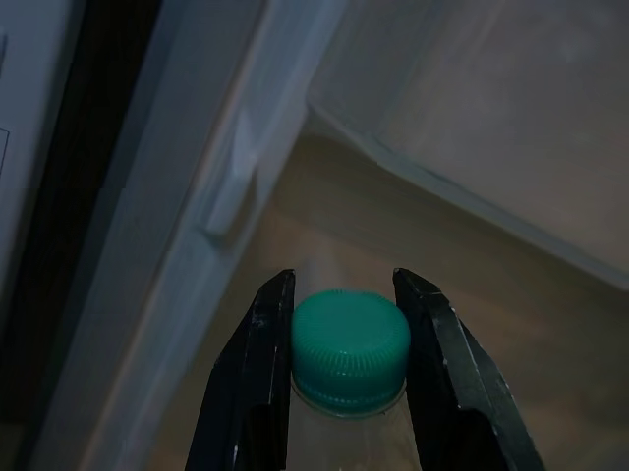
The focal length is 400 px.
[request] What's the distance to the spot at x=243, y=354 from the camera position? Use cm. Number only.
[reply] 7.6
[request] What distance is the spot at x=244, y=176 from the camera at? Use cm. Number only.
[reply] 12.9
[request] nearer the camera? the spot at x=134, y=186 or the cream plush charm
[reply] no cream plush charm in this image
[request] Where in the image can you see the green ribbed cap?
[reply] x=349, y=347
